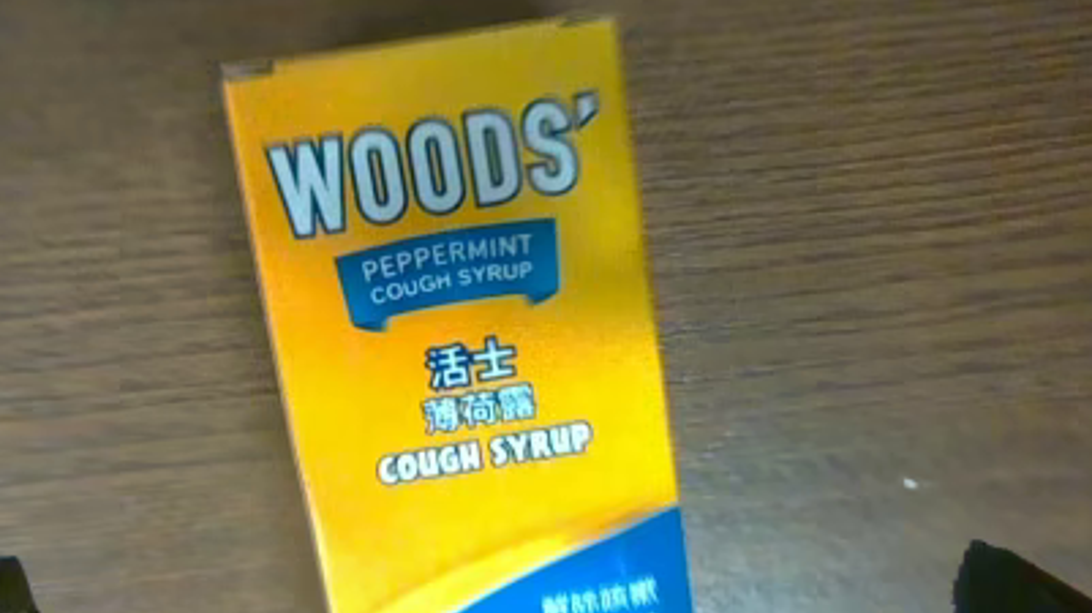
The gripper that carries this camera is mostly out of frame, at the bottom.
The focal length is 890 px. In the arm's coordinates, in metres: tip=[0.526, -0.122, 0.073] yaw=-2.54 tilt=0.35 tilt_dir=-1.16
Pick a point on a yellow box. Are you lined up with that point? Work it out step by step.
Yellow box: at (434, 151)
Going straight down, the gripper lands at: (444, 504)
Offset right in the picture: about -0.002 m
Offset up in the picture: about 0.051 m
Picture right, in the arm's axes = (cos(yaw), sin(yaw)) = (cos(-2.54), sin(-2.54)) = (-0.824, -0.566)
Picture up, in the arm's axes = (-sin(yaw), cos(yaw)) = (0.566, -0.824)
Move = offset right * picture right + offset up * picture up = -0.002 * (-0.824, -0.566) + 0.051 * (0.566, -0.824) = (0.031, -0.041) m
Goal = tip + move = (0.526, -0.122) + (0.031, -0.041) = (0.557, -0.163) m
Length of the move = sqrt(0.031^2 + (-0.041)^2) = 0.051 m
Lined up (within 0.02 m)? 0.051 >= 0.02, so no
